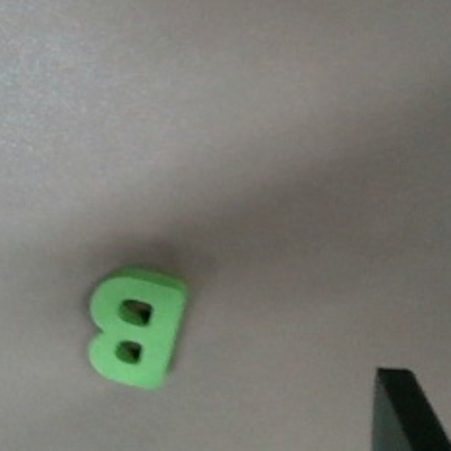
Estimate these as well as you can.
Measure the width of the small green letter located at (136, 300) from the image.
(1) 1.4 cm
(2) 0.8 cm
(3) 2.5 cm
3
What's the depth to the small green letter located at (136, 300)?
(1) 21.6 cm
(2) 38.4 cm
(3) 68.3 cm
1
